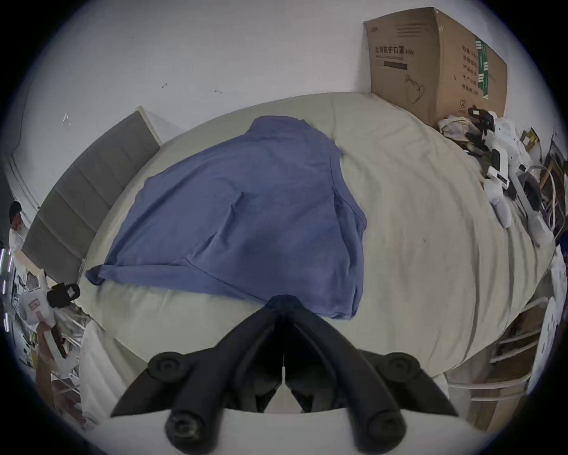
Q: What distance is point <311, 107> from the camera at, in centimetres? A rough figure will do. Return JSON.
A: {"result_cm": 57}
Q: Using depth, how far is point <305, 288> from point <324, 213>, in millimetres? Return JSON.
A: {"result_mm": 108}
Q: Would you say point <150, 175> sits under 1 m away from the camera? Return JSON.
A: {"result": true}
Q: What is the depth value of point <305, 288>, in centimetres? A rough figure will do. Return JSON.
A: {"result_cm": 18}
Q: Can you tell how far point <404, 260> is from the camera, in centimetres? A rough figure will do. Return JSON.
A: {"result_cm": 17}
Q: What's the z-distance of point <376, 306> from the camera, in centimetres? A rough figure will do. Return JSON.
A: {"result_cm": 15}
